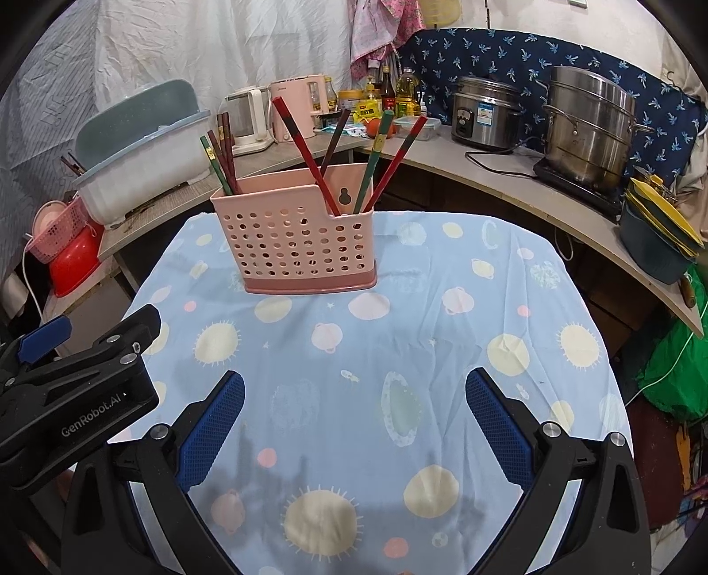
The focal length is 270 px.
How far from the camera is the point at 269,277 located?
34.8 cm

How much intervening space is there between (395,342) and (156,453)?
0.863ft

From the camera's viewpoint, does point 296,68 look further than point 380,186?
Yes

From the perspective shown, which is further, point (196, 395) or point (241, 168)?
point (241, 168)

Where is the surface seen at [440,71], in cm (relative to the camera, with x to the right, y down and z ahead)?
(39.2, -105.9, 91.4)

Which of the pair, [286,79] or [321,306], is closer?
[321,306]

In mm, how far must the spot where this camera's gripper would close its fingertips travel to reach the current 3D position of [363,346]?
165

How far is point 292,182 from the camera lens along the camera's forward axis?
0.315 m

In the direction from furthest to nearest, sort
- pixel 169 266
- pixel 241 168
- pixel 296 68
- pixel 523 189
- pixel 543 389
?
pixel 296 68, pixel 241 168, pixel 523 189, pixel 169 266, pixel 543 389

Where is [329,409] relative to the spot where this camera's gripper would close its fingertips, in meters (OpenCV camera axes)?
(-0.026, 0.069, 0.115)

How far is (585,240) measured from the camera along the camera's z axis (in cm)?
41.1

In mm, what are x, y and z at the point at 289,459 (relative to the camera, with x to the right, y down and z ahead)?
(-60, 144, 210)

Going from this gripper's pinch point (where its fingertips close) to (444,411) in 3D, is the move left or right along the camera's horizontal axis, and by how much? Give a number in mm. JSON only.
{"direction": "right", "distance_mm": 81}

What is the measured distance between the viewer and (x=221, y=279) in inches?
15.43

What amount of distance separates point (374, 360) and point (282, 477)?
5.88 inches

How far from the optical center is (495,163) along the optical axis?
673 mm

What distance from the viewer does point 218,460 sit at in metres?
0.203

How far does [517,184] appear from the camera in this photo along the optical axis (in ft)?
1.854

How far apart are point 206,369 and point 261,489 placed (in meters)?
0.155

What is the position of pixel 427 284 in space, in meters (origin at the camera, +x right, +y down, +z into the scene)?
(0.094, -0.017, 0.352)

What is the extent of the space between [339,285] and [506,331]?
0.215 m

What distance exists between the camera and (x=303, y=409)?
0.245 m

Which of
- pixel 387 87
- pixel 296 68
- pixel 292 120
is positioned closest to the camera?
pixel 292 120

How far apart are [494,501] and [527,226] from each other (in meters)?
0.607

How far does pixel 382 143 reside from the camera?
19.1 cm

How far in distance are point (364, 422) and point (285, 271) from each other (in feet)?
0.685

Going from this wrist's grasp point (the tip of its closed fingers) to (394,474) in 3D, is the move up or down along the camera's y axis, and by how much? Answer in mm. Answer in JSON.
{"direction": "down", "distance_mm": 113}
